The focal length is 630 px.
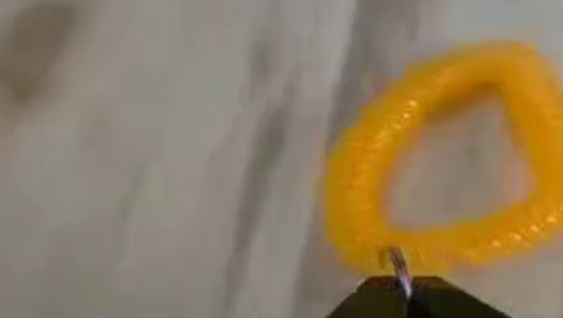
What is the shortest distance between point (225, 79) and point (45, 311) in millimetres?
55

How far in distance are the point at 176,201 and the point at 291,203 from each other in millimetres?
22

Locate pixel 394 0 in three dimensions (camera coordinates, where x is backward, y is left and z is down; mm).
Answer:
(-130, -23, -31)

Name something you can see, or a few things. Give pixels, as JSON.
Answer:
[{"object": "yellow-orange ring", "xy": [462, 159]}]

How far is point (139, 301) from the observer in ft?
0.384

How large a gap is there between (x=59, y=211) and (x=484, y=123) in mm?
82

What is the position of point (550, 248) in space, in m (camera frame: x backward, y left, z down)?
(-0.107, -0.046, 0.015)

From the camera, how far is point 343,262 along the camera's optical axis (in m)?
0.113

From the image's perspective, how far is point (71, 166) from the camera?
0.423 feet

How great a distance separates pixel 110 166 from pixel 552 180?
82mm

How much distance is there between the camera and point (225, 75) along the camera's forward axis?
13.0 cm

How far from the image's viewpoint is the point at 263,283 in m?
0.114

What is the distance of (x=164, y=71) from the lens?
0.436 ft

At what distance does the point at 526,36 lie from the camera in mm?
122

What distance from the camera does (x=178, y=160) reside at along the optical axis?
125mm
